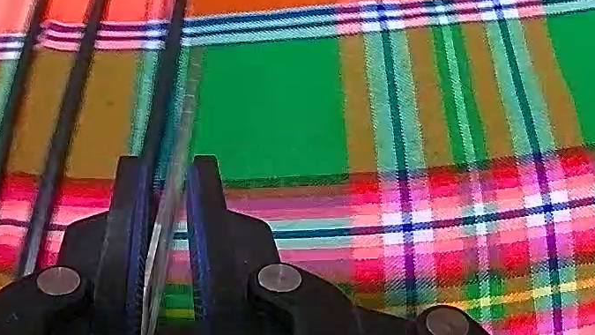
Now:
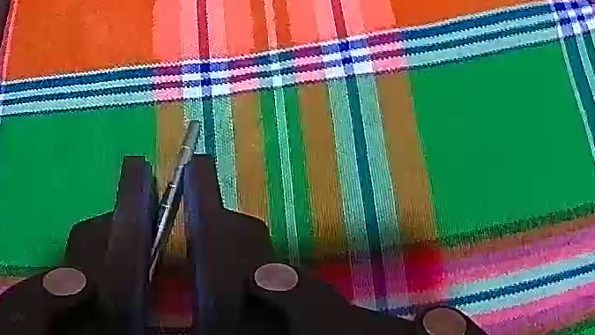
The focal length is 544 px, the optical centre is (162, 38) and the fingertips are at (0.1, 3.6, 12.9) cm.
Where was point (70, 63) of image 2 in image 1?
[255, 3]
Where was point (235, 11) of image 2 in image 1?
out of view
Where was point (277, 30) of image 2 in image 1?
out of view
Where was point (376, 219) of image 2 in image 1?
[534, 128]
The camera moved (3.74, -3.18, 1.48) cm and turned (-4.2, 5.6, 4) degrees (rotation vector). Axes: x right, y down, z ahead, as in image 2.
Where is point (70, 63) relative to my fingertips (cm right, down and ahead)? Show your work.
Same point in image 1: (255, 3)
Lens distortion: small
With the camera's turn undone = (255, 3) rotated by (4.2, -5.6, -4) degrees = (197, -41)
Disparity in x = 197 − 70 = 127 px
Pixels from centre = 197 − 162 = 35 px
Depth = (focal length × move right − pixels from centre × move ahead) ÷ disparity = (544 × 3.74 − 35 × 1.48) ÷ 127 = (2034.56 − 51.8) ÷ 127 = 1982.76 ÷ 127 = 15.6 cm
Right of the camera = (x − centre x) × depth ÷ focal length = (70 − 162) × 15.6 ÷ 544 = -2.6 cm
Down from the camera = (y − centre y) × depth ÷ focal length = (63 − 38) × 15.6 ÷ 544 = 0.7 cm
Offset = (right, down, depth) − fingertips = (-2.6, 0.7, 15.6) − (0.1, 3.6, 12.9) = (-2.7, -2.9, 2.7) cm
Would closing now pinch that exact spot? no
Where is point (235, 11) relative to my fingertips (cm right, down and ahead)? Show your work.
Same point in image 1: out of view, so can't triangulate
Depth by eye ≈ 14.7 cm
Right of the camera = (x − centre x) × depth ÷ focal length = (235 − 162) × 14.7 ÷ 544 = 2.0 cm
Down from the camera = (y − centre y) × depth ÷ focal length = (11 − 38) × 14.7 ÷ 544 = -0.7 cm
Offset = (right, down, depth) − fingertips = (2.0, -0.7, 14.7) − (0.1, 3.6, 12.9) = (1.9, -4.3, 1.8) cm
Would closing now pinch that exact spot? no
